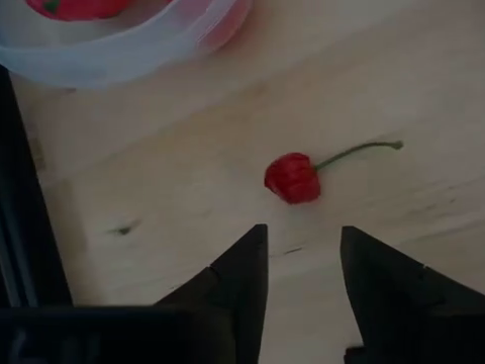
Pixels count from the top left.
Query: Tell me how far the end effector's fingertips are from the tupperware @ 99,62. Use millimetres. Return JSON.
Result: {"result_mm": 113}
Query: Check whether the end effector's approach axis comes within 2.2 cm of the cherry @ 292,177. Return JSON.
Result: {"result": true}
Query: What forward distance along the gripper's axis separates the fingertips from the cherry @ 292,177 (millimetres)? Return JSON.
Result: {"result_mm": 36}
